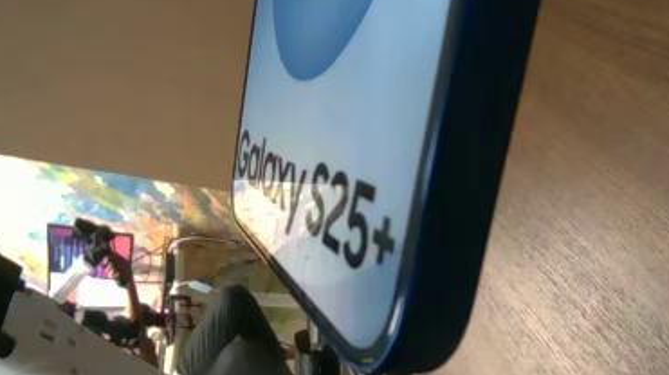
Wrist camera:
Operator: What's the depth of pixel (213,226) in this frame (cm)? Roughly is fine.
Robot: It's 285 cm away.
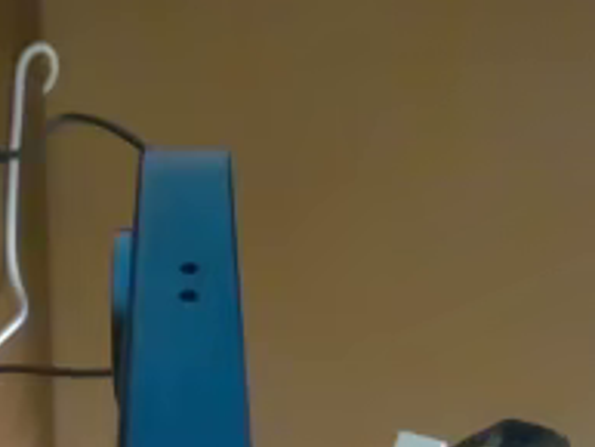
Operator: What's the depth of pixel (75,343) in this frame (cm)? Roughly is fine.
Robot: It's 99 cm away.
